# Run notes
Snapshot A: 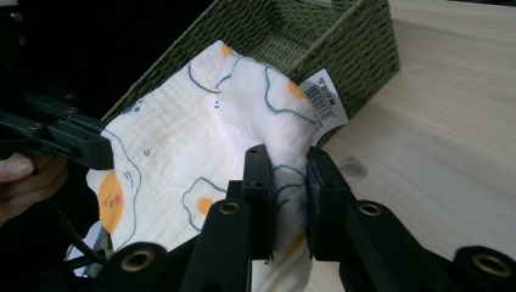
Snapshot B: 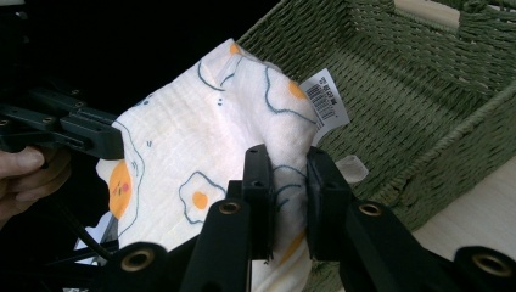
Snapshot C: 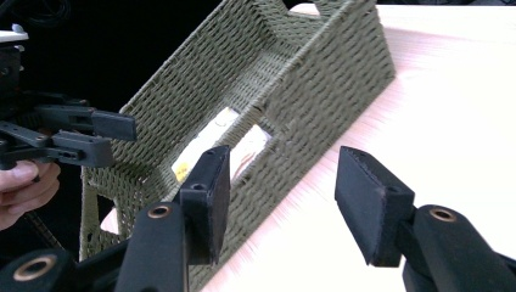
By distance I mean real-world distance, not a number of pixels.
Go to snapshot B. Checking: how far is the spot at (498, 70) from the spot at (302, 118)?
247 millimetres or so.
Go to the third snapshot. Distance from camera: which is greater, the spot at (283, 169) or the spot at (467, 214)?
Probably the spot at (283, 169).
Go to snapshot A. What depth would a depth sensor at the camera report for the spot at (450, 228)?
Maybe 230 millimetres.
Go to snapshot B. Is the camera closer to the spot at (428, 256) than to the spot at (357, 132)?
Yes.
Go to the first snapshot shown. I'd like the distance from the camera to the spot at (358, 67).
Depth: 295 millimetres.
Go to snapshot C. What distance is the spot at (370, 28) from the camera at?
The depth is 263 millimetres.
